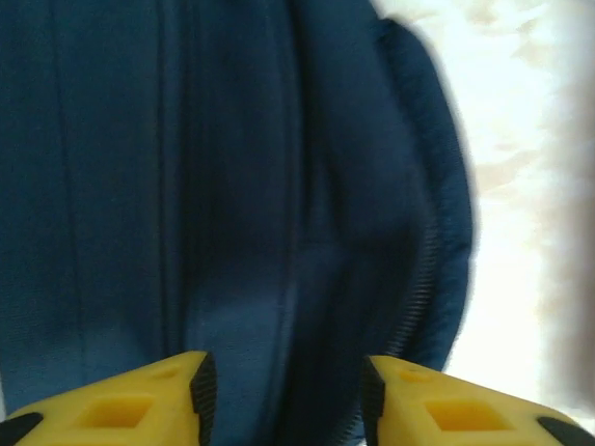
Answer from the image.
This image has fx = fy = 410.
camera range to the surface at x=274, y=135: 0.145 meters
the surface at x=558, y=173 camera depth: 0.202 meters
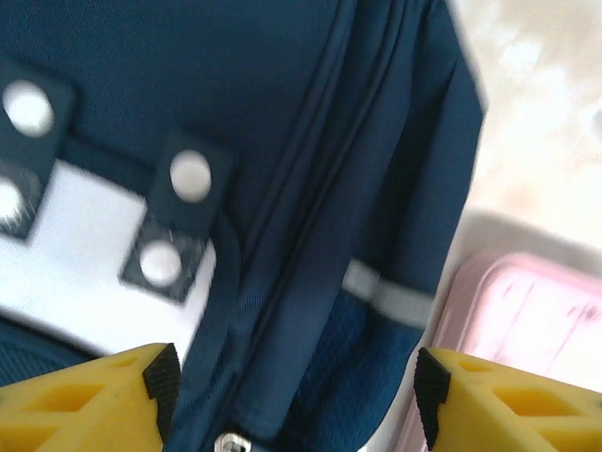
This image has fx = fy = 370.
camera range to the surface at x=503, y=83: 0.185 meters
the surface at x=322, y=238 camera depth: 0.135 meters
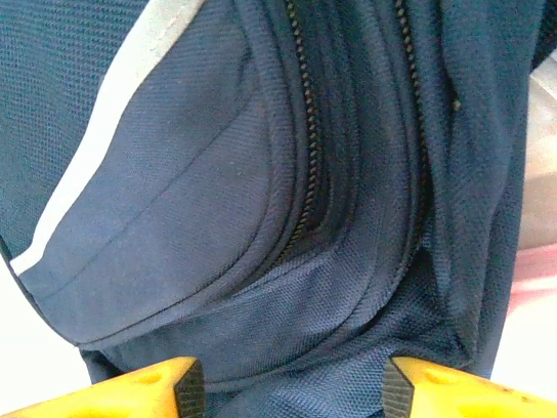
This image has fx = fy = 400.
camera range to the surface at x=371, y=263: 0.098 meters
the surface at x=212, y=326 camera depth: 0.139 meters
